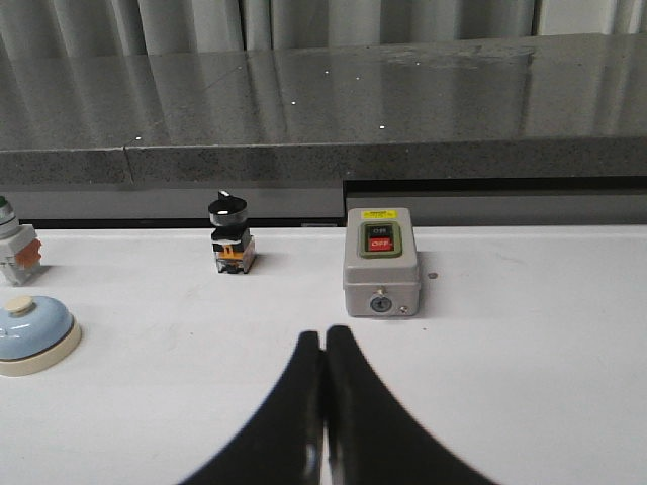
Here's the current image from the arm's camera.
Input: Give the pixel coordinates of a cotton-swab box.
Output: I don't see a cotton-swab box.
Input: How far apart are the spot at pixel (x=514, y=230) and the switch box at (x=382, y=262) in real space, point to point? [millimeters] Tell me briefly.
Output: Looks like 193 mm.
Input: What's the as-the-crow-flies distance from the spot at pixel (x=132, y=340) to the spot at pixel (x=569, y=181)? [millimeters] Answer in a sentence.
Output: It comes to 424 mm.
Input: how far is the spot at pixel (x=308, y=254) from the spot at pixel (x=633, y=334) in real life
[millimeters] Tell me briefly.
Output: roughly 273 mm
